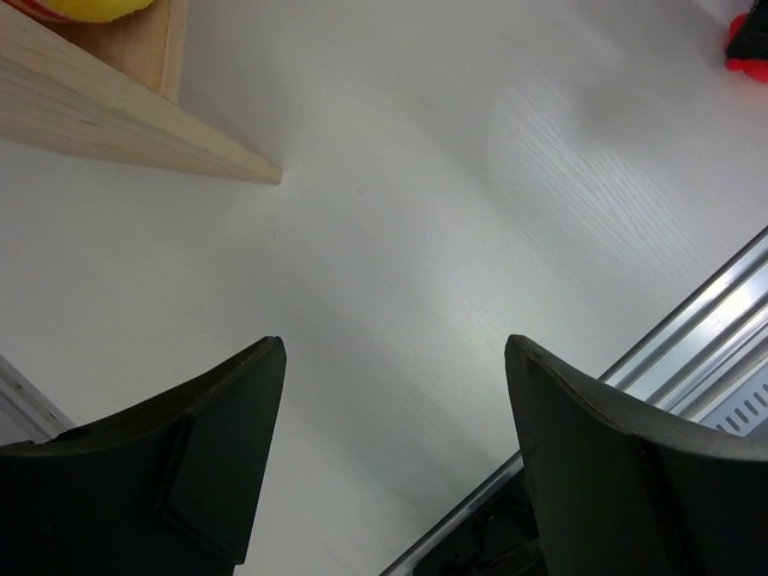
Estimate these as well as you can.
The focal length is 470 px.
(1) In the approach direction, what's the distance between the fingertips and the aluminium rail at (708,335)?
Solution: Something like 16.2cm.
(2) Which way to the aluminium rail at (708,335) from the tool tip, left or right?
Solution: Right!
